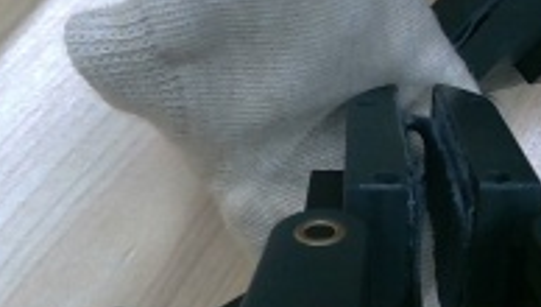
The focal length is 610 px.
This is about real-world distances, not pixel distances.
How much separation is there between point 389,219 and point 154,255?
2.90 inches

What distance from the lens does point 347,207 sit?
6.5cm

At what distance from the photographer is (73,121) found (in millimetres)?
133

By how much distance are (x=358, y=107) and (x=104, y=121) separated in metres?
0.07

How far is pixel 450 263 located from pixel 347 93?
30 millimetres

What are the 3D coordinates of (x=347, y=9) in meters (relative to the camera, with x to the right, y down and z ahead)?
(0.011, -0.020, 0.083)

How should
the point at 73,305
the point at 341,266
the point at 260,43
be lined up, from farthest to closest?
the point at 73,305, the point at 260,43, the point at 341,266

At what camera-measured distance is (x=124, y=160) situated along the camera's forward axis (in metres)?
0.13

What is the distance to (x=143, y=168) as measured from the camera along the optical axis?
131 millimetres

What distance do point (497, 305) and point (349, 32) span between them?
4.2 centimetres

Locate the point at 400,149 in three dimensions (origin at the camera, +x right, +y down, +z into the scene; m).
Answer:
(0.016, -0.001, 0.071)

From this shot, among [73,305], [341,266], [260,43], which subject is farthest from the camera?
[73,305]

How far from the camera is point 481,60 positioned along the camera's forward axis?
0.11 m

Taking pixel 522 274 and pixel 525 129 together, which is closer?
pixel 522 274

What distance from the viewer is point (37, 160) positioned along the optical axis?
0.13 meters

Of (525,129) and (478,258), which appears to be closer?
(478,258)

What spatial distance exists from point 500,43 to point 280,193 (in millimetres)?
50

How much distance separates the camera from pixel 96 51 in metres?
0.08

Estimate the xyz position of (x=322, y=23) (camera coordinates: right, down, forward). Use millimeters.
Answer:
(7, -18, 82)

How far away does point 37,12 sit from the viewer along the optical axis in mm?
138

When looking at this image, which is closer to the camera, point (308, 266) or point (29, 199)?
point (308, 266)

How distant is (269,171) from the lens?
0.304 ft
